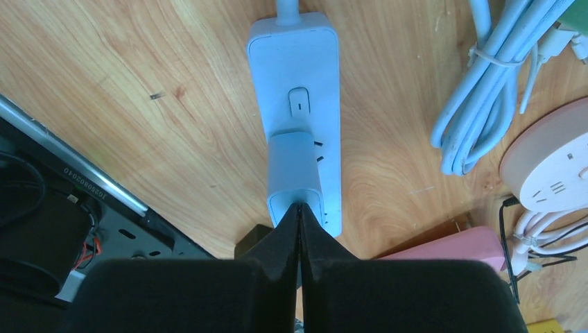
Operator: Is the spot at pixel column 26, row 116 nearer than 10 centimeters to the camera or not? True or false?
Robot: false
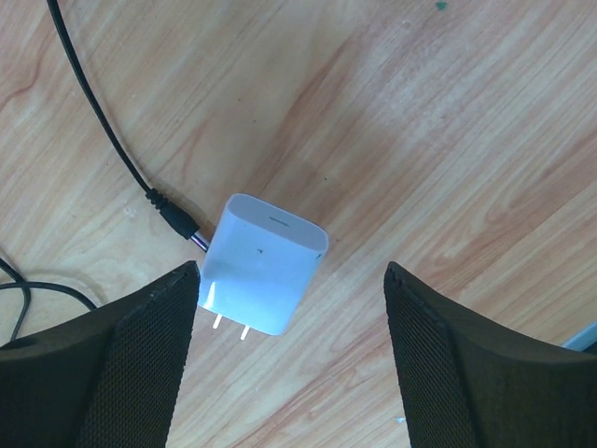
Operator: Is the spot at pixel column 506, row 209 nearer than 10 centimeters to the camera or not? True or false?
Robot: false
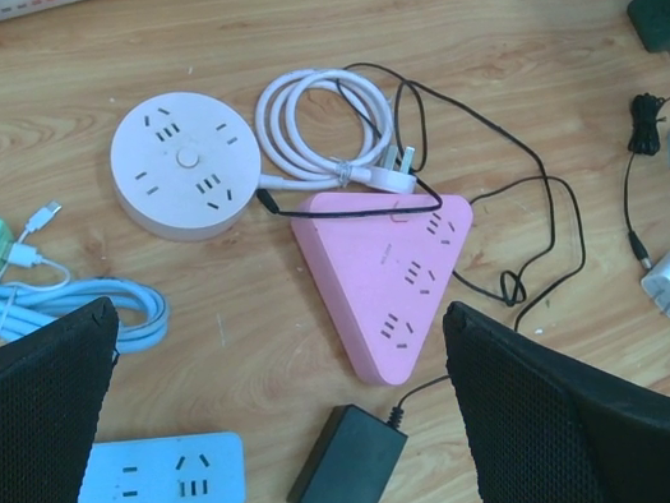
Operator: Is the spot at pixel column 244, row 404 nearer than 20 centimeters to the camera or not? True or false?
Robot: false
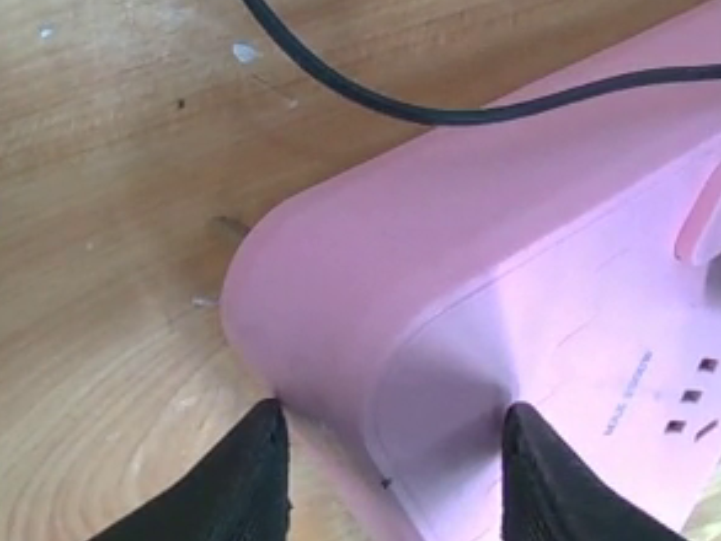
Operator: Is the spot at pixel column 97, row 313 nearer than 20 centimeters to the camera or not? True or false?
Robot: true
